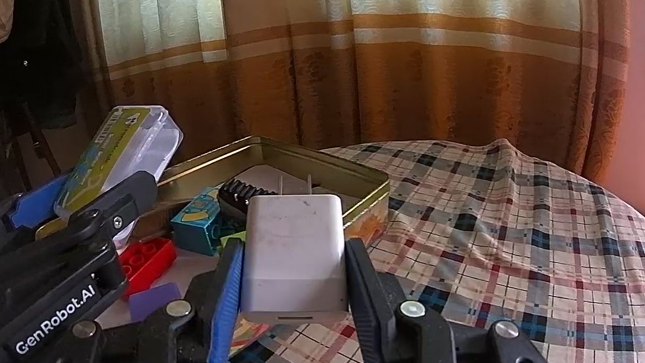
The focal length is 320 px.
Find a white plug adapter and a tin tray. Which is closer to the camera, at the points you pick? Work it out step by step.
White plug adapter: pixel (295, 264), depth ~ 10.7 cm
Tin tray: pixel (336, 170), depth ~ 33.1 cm
Comparison: 10.7 < 33.1
Closer to the camera: white plug adapter
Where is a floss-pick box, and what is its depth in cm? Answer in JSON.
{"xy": [121, 164], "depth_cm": 14.4}
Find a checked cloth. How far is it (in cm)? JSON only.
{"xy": [525, 275], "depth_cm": 20.0}
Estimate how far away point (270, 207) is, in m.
0.121
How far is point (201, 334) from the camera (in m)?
0.070
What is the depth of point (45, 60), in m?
0.901
